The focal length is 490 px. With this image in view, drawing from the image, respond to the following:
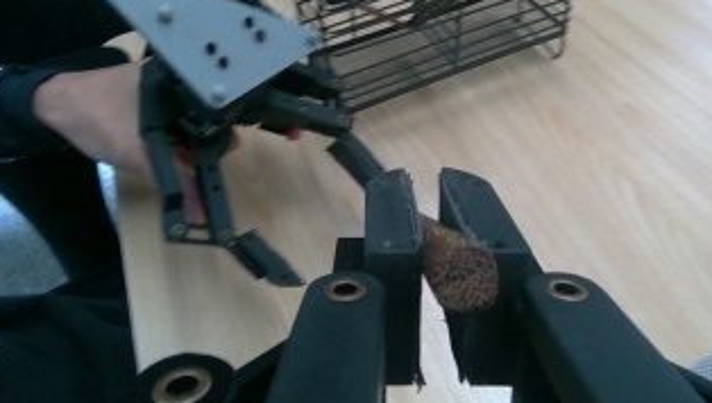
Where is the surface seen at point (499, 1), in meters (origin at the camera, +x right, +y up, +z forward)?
(0.142, 0.198, 0.472)

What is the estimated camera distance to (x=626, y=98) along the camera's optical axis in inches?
14.99

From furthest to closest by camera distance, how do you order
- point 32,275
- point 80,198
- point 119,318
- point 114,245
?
point 32,275 > point 114,245 > point 80,198 > point 119,318

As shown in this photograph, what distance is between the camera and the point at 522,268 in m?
0.078

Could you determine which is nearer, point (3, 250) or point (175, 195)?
point (175, 195)

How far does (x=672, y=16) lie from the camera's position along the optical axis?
1.439ft

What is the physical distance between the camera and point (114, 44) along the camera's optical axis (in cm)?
50.3

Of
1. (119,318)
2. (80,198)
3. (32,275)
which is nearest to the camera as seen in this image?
(119,318)

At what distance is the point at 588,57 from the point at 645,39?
6.0cm

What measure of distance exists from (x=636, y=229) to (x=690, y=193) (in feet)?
0.171

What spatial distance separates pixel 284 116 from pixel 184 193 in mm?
68

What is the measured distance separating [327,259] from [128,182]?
0.177 meters

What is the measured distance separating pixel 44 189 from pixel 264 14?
365 mm

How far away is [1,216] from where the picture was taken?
1.379m

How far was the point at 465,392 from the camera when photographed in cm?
26.1

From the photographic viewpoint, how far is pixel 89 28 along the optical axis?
1.185 meters

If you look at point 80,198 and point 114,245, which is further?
point 114,245

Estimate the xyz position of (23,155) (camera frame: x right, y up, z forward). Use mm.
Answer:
(-223, 32, 340)

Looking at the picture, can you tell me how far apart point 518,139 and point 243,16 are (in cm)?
23.1

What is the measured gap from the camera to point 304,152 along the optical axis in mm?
384

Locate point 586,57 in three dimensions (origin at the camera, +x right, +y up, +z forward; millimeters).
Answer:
(202, 126, 416)

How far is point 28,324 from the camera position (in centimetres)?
34.3

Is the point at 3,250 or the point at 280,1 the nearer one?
the point at 280,1
